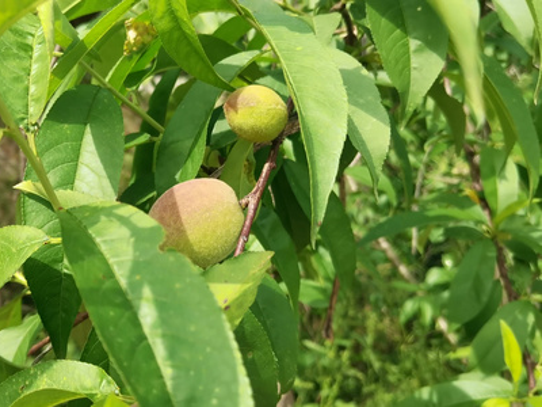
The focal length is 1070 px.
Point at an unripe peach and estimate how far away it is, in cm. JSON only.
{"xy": [199, 220], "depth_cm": 36.9}
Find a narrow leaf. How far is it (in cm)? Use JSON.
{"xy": [512, 117], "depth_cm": 48.1}
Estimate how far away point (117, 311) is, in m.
0.315
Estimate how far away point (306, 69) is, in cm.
39.3
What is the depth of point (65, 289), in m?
0.389
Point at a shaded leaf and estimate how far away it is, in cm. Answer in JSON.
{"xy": [365, 114], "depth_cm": 41.4}
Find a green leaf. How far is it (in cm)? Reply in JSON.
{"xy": [193, 128], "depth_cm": 43.6}
